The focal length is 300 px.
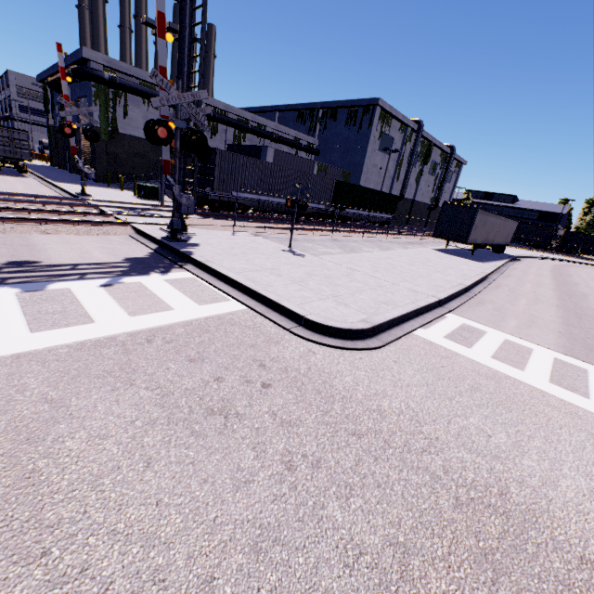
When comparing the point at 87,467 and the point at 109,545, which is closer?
the point at 109,545

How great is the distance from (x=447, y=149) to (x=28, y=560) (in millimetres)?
71898

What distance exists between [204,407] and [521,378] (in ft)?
19.8

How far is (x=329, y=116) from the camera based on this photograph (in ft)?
148

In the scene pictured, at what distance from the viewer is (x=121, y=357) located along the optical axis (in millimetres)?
4340

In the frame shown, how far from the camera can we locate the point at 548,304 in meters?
12.8

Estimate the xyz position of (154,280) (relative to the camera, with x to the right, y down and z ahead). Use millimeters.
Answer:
(-3594, -410, 7492)

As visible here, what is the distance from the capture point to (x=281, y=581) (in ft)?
7.18

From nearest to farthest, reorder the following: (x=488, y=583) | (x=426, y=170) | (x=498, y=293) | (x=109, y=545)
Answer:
(x=109, y=545) < (x=488, y=583) < (x=498, y=293) < (x=426, y=170)

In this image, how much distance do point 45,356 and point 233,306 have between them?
344 centimetres

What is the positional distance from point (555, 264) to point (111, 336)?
1703 inches

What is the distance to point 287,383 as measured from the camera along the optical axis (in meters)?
4.44

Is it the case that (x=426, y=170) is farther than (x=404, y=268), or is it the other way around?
(x=426, y=170)

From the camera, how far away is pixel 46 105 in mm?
38469

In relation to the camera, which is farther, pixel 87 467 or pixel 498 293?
pixel 498 293

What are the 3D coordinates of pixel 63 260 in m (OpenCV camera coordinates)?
(-6.09, -0.96, 7.75)

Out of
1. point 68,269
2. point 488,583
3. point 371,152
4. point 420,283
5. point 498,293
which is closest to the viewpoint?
point 488,583

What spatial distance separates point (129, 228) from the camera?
12086 millimetres

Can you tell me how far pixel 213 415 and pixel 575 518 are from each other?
4.06 m

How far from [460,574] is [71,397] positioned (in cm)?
426

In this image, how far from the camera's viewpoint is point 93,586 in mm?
1989

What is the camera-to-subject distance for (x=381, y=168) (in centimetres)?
4591

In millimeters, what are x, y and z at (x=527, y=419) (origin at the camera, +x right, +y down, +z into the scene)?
(3607, 1909, 4645)
